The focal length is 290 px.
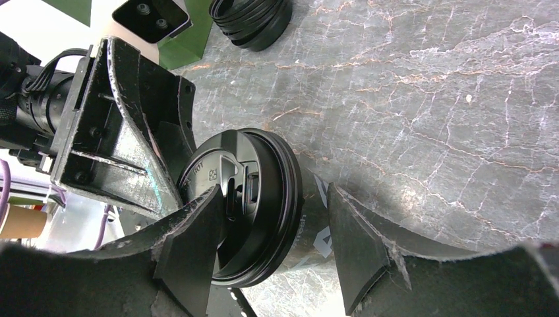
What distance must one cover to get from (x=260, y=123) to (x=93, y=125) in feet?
0.535

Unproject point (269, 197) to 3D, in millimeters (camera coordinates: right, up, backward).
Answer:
(-4, -18, -136)

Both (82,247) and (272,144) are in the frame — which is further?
(82,247)

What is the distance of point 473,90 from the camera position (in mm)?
182

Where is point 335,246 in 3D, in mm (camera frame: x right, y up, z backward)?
(26, -40, -131)

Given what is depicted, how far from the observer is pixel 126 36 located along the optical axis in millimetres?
219

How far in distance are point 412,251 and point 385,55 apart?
20.6cm

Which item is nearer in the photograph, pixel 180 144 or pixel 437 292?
pixel 437 292

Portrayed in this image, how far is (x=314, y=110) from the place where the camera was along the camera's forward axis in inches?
10.43

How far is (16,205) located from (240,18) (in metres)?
0.794

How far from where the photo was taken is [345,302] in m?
0.113

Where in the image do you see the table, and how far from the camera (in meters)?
(429, 99), 0.199 meters

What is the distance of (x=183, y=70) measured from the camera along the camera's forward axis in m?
0.479

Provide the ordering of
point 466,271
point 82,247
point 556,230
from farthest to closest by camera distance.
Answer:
point 82,247, point 556,230, point 466,271

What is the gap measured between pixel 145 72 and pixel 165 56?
11.31 inches

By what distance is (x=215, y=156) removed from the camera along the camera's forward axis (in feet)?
0.531

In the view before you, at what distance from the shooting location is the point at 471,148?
0.174 metres

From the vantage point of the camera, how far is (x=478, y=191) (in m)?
0.165
